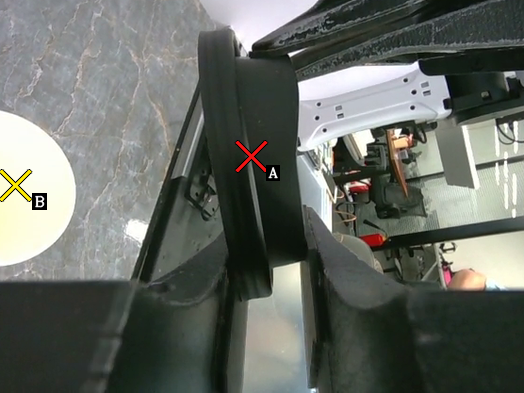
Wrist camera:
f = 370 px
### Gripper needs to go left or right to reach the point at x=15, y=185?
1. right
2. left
2.

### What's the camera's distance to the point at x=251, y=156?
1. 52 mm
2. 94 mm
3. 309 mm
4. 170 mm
2.

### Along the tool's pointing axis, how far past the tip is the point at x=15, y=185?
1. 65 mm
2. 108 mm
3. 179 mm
1.

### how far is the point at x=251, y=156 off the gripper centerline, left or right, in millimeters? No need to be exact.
left 6 mm

